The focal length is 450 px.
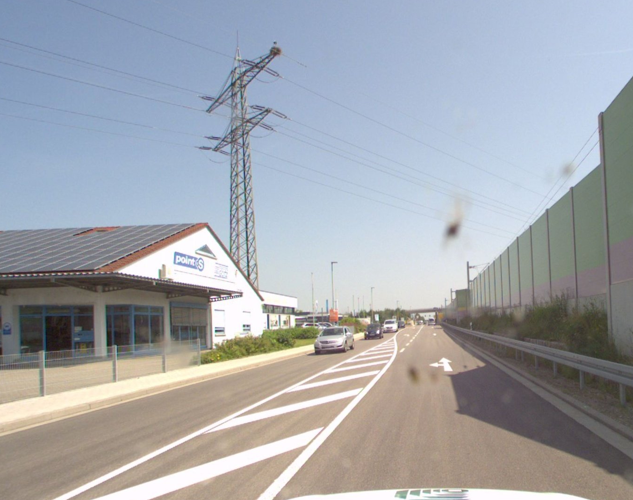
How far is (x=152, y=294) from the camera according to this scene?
92.2 feet

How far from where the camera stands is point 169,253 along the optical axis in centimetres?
3021

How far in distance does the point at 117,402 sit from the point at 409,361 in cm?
926

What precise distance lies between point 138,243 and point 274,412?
946 inches

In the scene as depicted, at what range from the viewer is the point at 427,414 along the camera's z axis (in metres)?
6.85

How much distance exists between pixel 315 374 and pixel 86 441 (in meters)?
7.49

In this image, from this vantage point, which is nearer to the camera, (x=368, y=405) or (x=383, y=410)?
(x=383, y=410)

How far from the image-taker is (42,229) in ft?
121

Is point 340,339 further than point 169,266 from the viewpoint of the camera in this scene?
No

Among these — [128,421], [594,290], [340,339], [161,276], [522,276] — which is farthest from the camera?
[161,276]

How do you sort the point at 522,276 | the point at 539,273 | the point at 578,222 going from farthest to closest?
the point at 522,276 → the point at 539,273 → the point at 578,222

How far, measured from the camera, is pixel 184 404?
10.3m

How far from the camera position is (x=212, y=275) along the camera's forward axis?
116 ft

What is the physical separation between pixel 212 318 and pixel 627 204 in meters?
29.4

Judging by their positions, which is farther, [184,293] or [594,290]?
[184,293]

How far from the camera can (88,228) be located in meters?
36.1

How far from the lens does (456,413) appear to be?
269 inches

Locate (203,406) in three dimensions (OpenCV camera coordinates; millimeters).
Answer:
(-2165, 3114, 9496)

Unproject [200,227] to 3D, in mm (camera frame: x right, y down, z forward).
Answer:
(-7354, -1310, 34192)

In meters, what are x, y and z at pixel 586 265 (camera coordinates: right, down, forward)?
(10.32, 0.45, 15.65)

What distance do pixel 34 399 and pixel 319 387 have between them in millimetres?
6581

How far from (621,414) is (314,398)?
5.74 meters

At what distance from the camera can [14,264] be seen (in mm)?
27492
